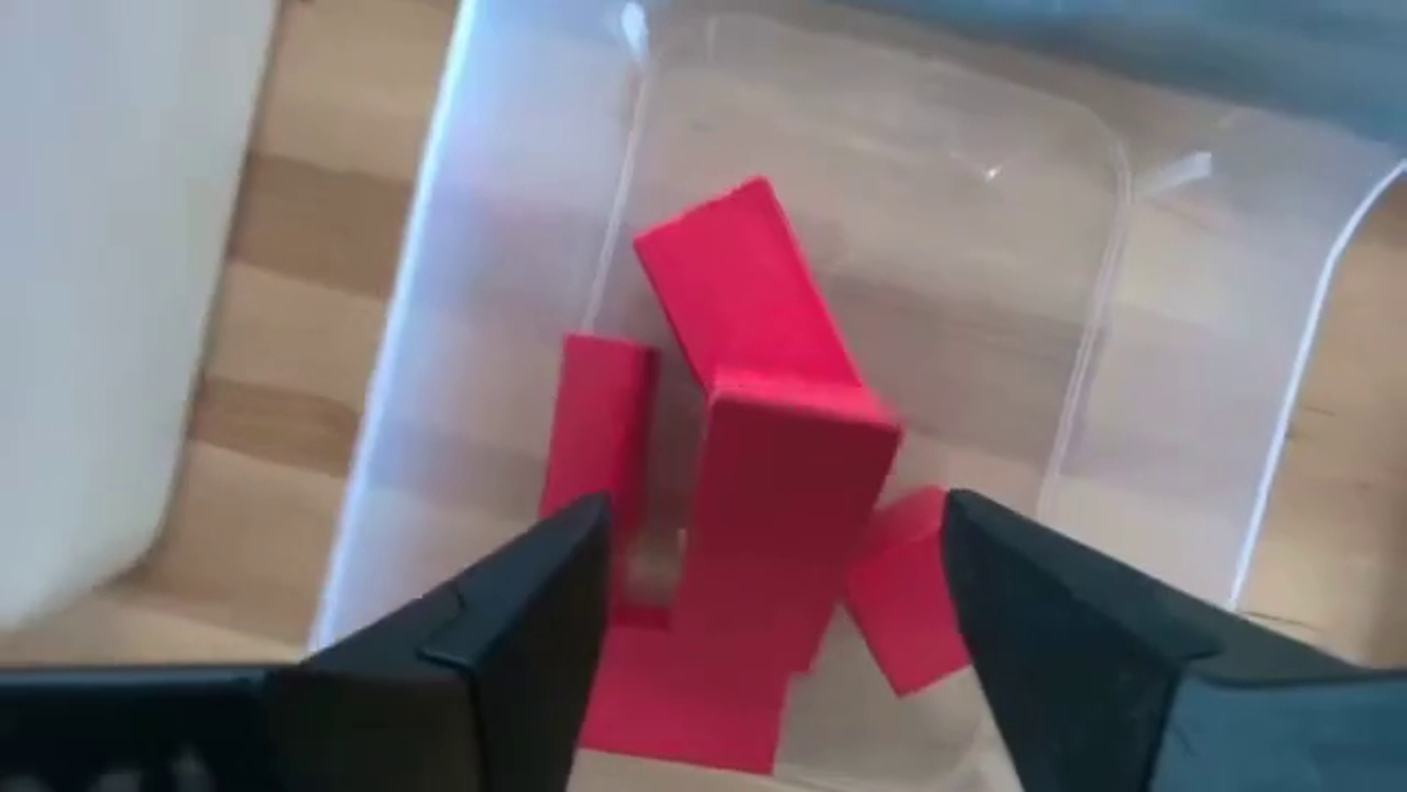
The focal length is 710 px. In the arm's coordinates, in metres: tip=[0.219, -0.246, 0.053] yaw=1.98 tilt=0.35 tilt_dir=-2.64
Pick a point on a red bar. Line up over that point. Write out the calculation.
Red bar: pixel (796, 476)
Where the gripper would land: (784, 513)
Error right in the image ≈ 0.003 m
Error up in the image ≈ 0.006 m
Image right, in the arm's axes = (cos(yaw), sin(yaw)) = (cos(1.98), sin(1.98)) = (-0.398, 0.917)
Image up, in the arm's axes = (-sin(yaw), cos(yaw)) = (-0.917, -0.398)
Move = error right × image right + error up × image up = 0.003 × (-0.398, 0.917) + 0.006 × (-0.917, -0.398) = (-0.007, 0.000) m
New position = tip + move = (0.219, -0.246) + (-0.007, 0.000) = (0.212, -0.246) m
Distance to move = √((-0.007)² + 0.000²) = 0.007 m
Lined up already (within 0.02 m)? 0.007 < 0.02, so yes
